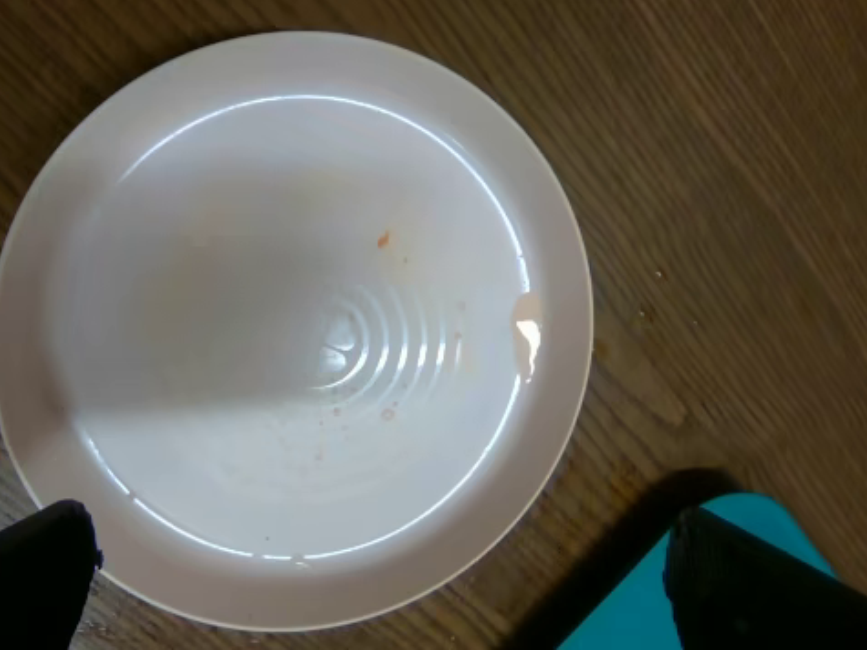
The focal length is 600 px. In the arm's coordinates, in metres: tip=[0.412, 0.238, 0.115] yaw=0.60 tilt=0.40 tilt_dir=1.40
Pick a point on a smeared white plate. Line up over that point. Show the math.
Smeared white plate: at (291, 314)
Going straight down, the gripper lands at: (283, 366)
Error right in the image ≈ 0.003 m
Error up in the image ≈ 0.019 m
Image right, in the arm's axes = (cos(yaw), sin(yaw)) = (cos(0.60), sin(0.60)) = (0.825, 0.565)
Image up, in the arm's axes = (-sin(yaw), cos(yaw)) = (-0.565, 0.825)
Move = error right * image right + error up * image up = 0.003 * (0.825, 0.565) + 0.019 * (-0.565, 0.825) = (-0.008, 0.017) m
Target = tip + move = (0.412, 0.238) + (-0.008, 0.017) = (0.404, 0.255) m
Distance to move = sqrt((-0.008)^2 + 0.017^2) = 0.019 m
Lined up before moving (within 0.02 m)? 0.019 < 0.02, so yes
